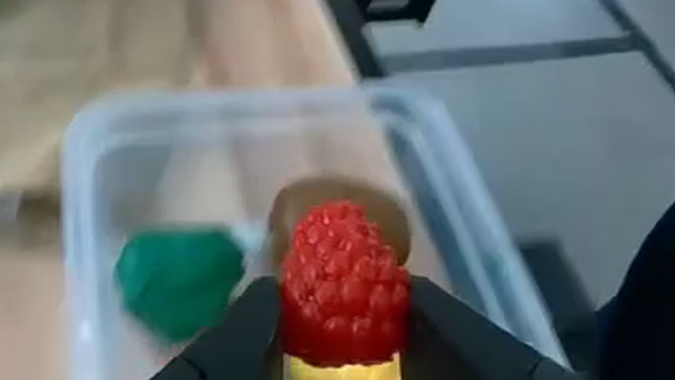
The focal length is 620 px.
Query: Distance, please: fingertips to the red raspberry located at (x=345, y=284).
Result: My estimate: 0.5 in.
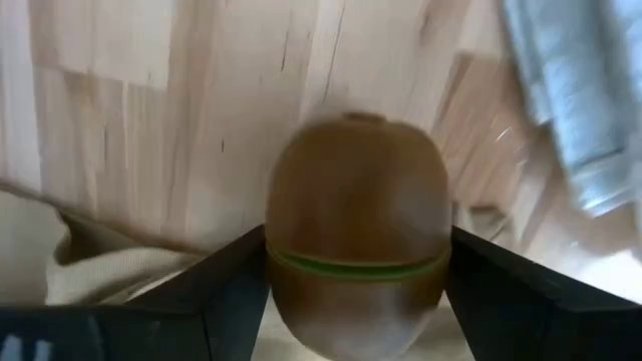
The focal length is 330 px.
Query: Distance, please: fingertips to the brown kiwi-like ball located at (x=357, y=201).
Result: My estimate: 1.5 in.
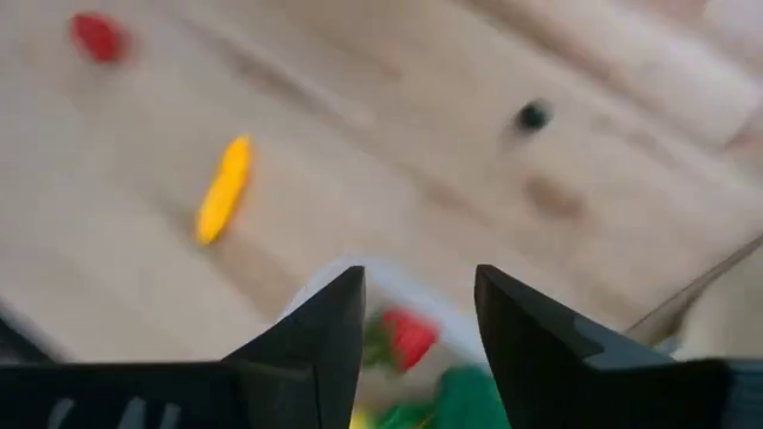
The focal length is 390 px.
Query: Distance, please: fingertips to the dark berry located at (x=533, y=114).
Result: My estimate: 5.4 in.
